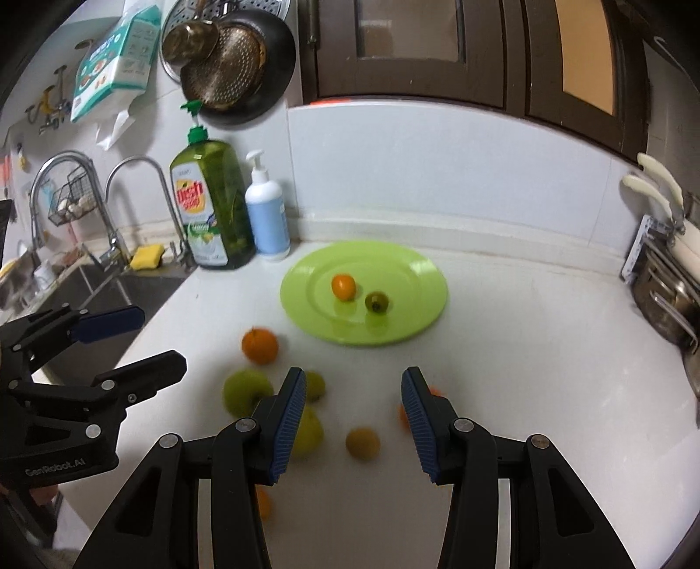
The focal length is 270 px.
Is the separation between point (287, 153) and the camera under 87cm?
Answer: Yes
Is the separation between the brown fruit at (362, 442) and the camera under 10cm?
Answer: No
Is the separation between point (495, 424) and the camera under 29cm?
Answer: Yes
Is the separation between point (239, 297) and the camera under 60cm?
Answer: Yes
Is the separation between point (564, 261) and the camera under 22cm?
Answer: No
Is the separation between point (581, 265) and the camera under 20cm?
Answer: No
